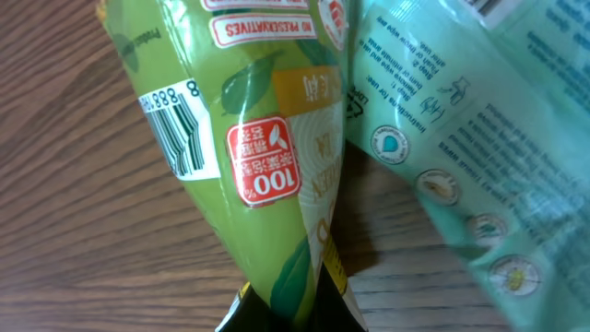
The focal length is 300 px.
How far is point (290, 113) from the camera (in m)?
0.063
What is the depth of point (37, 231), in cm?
20.6
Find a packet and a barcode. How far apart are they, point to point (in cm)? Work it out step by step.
Packet: pixel (232, 61), depth ≈ 5.9 cm
Barcode: pixel (172, 105), depth ≈ 6.5 cm
Difference across the image ≈ 1.6 cm
Depth difference = 6.5 − 5.9 = 0.6 cm
Distance = √(difference across the image² + depth difference²) = √(1.6² + 0.6²) = 1.7 cm
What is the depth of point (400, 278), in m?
0.128
